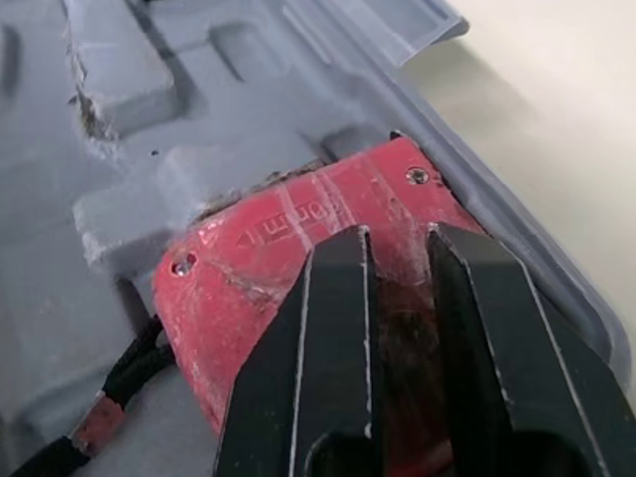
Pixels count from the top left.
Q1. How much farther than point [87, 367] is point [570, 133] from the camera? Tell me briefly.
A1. Something like 3.6 cm.

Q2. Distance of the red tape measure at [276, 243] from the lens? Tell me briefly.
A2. Maybe 10.9 cm.

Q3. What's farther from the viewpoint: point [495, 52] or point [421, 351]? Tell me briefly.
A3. Probably point [495, 52].

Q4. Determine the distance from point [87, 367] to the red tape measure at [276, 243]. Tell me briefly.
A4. Looks like 3.7 cm.

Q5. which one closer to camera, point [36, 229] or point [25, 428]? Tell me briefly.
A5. That's point [25, 428].

